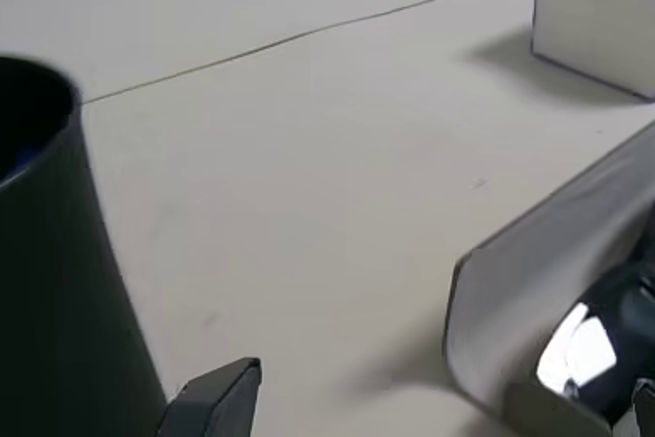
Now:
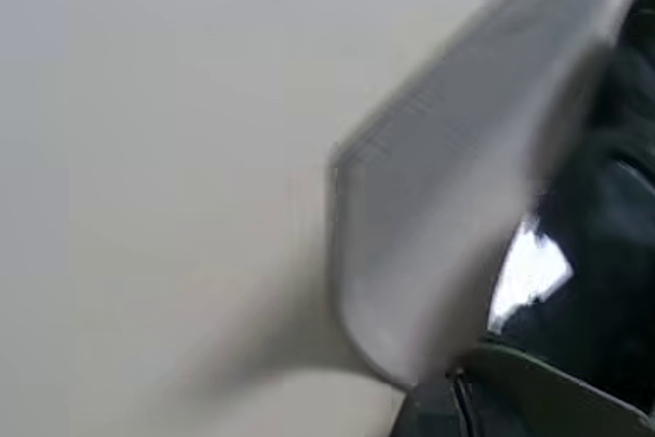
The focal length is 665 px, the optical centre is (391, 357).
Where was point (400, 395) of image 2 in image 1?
[478, 412]
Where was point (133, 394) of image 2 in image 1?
[317, 384]
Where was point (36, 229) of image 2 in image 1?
[266, 278]
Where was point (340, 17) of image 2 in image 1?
[480, 161]
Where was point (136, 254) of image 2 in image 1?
[327, 302]
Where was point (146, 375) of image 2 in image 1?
[326, 374]
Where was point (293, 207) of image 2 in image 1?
[429, 287]
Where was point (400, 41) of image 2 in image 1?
[520, 184]
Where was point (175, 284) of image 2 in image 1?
[349, 324]
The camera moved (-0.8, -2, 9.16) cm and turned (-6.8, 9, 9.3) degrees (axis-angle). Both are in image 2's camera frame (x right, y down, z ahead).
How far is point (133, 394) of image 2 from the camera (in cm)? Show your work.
In image 1: (317, 384)
Lens distortion: small
With the camera's turn undone = (317, 384) rotated by (6.8, -9, -9.3) degrees = (208, 325)
Parallax in x = 208 − 133 = 75 px
Pixels from centre = 208 − 391 = -183 px
Depth = (focal length × move right − pixels from centre × move ahead) ÷ parallax = (665 × (-0.8) − (-183) × 9.16) ÷ 75 = (-532 − (-1676.28)) ÷ 75 = 1144.28 ÷ 75 = 15.3 cm
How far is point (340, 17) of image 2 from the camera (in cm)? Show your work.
In image 1: (480, 161)
Lens distortion: small
With the camera's turn undone = (480, 161) rotated by (6.8, -9, -9.3) degrees = (336, 69)
Parallax in y = 69 − 17 = 52 px
Pixels from centre = 69 − 357 = -288 px
Depth = (focal length × move down − pixels from centre × move ahead) ÷ parallax = (665 × (-2) − (-288) × 9.16) ÷ 52 = (-1330 − (-2638.08)) ÷ 52 = 1308.08 ÷ 52 = 25.2 cm
